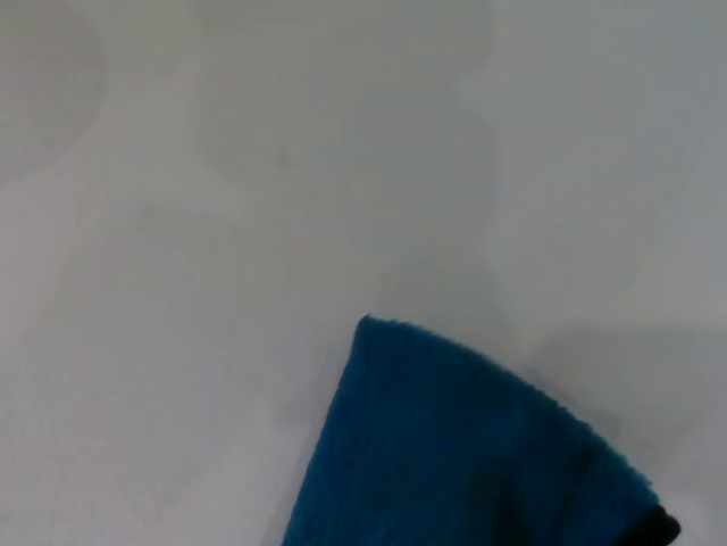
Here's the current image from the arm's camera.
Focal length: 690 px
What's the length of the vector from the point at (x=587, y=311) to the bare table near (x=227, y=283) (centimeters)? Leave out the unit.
12.0

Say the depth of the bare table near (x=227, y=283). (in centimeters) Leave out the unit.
22.3

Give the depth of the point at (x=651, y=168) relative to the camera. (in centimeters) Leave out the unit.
24.8

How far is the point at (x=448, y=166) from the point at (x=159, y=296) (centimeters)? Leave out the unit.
10.7

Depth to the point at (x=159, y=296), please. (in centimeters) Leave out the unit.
22.0

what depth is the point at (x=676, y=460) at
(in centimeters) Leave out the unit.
21.9

